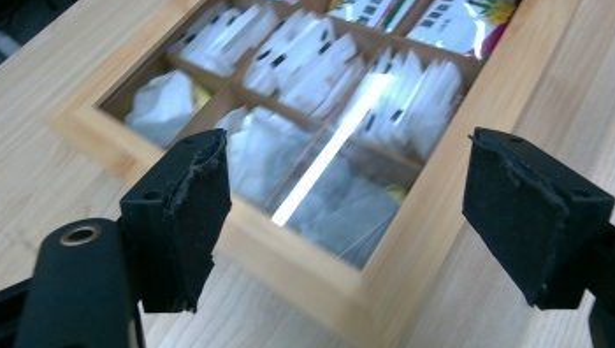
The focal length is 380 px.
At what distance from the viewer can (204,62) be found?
10.08 inches

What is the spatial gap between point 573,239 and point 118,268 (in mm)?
82

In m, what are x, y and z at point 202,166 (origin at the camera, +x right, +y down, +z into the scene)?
(-0.024, -0.002, 0.090)

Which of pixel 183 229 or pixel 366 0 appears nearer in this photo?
pixel 183 229

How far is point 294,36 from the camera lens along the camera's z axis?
0.746 ft

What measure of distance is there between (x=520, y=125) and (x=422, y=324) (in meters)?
0.15

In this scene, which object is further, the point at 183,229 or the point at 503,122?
the point at 503,122

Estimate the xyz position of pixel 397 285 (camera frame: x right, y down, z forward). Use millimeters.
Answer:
(36, 44, 150)

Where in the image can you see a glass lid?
(329, 152)

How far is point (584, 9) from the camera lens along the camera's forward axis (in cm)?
28.2

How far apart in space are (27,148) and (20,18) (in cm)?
193.5

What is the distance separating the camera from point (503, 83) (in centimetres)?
18.0

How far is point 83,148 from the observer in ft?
0.72

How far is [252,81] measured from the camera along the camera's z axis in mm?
222

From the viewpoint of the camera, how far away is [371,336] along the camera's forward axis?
142 millimetres

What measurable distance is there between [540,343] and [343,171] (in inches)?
5.24

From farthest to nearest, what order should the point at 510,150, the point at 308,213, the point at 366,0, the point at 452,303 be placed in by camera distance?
the point at 366,0 → the point at 452,303 → the point at 308,213 → the point at 510,150

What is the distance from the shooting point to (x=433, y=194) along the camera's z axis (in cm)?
16.3
